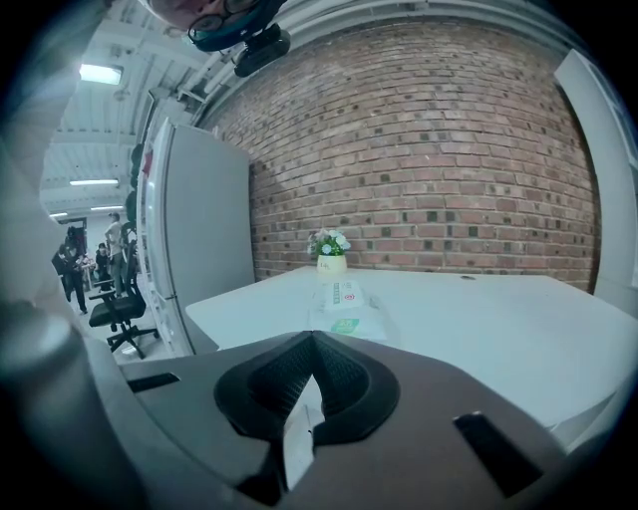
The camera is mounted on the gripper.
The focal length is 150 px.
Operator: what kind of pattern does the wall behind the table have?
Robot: rows of reddish bricks
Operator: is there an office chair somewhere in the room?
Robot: yes, there's a black office chair on the left.
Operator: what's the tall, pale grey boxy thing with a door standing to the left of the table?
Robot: it looks like a fridge or cabinet
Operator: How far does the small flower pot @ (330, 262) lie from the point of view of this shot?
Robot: ~23.2in
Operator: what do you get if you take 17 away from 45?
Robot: 28
